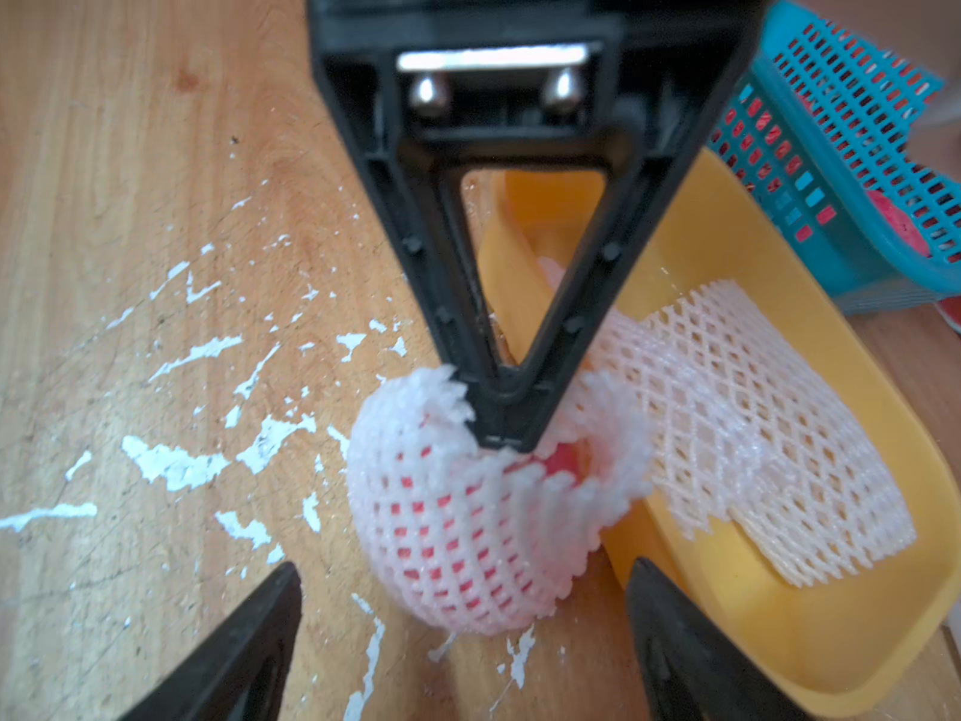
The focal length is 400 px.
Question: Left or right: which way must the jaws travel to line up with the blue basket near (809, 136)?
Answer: right

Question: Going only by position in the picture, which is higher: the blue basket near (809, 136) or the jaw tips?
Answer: the blue basket near (809, 136)

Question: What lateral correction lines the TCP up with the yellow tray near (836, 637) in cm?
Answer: 14.9 to the right

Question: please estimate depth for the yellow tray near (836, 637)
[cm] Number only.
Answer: 16.3

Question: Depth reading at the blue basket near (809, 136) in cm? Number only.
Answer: 20.0

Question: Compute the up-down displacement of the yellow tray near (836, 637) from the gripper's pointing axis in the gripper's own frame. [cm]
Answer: 8.1 down

